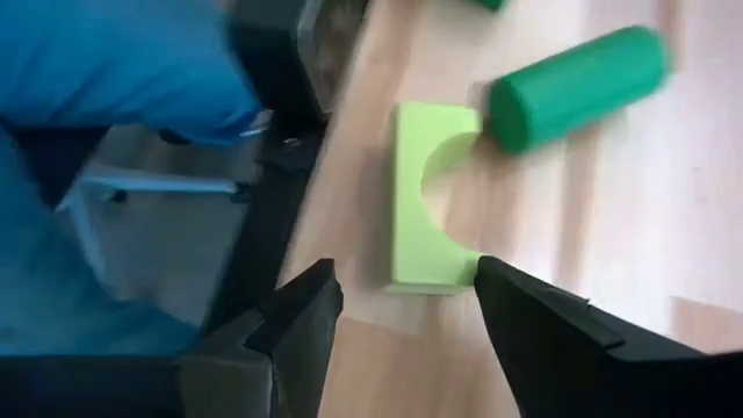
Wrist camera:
### I'm trying to aim at the light green arch at pixel (424, 215) — tell me the sideways and up/down shift. Use cm.
Right 0.4 cm / up 1.4 cm.

### Tell the distance of the fingers tips to the green cylinder at pixel (579, 86). Use cm.
9.0 cm.

### What depth does the camera see the light green arch at pixel (424, 215) at (cm)?
11.5 cm.

